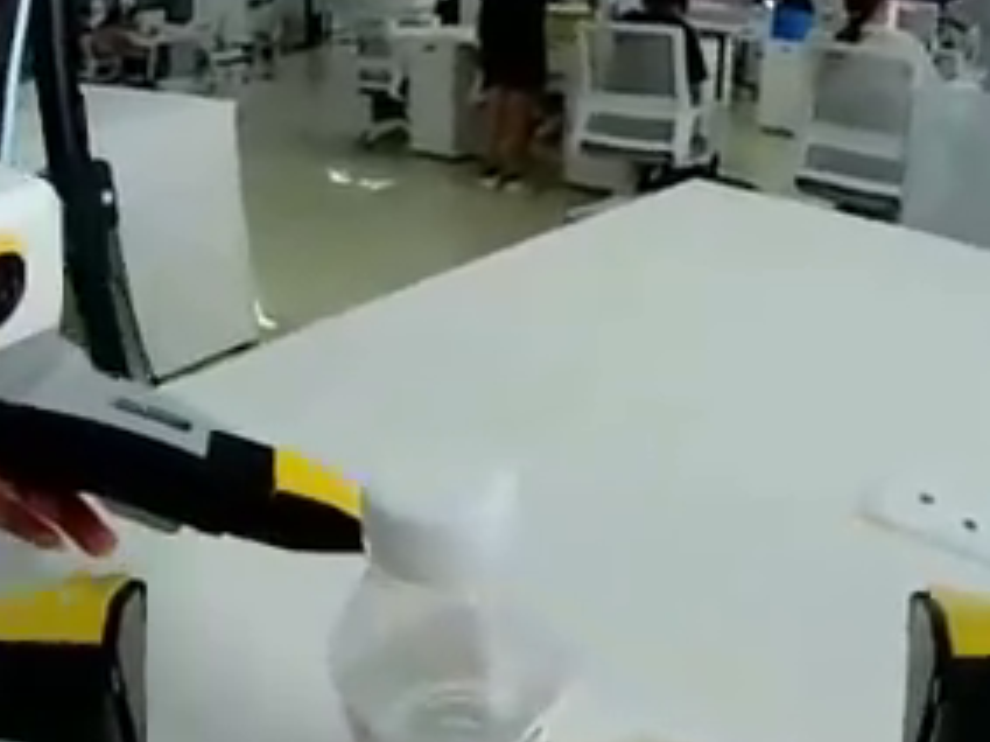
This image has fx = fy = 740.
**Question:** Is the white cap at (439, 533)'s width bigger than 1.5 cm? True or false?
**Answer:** true

